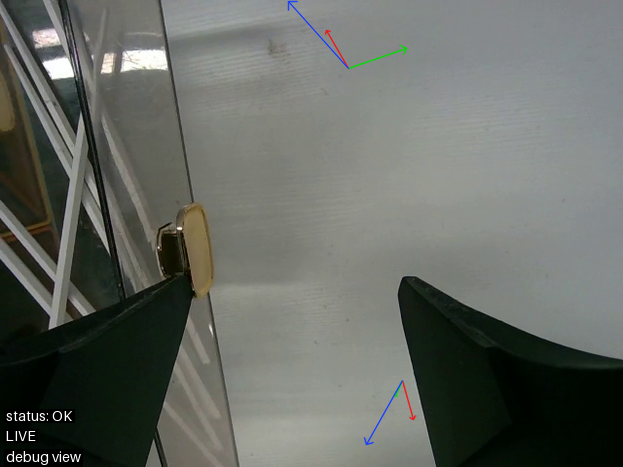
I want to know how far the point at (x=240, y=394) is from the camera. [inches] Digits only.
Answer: 15.6
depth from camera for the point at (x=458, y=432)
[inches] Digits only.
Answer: 3.6
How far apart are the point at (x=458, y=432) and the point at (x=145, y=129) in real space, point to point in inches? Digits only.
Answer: 13.1
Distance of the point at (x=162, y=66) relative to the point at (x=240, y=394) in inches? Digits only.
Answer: 12.7
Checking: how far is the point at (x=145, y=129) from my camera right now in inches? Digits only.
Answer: 13.0
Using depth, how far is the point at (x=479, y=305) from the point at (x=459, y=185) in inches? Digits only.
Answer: 4.5
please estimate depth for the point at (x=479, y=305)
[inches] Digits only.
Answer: 13.7
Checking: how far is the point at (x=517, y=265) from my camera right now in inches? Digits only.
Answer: 13.2
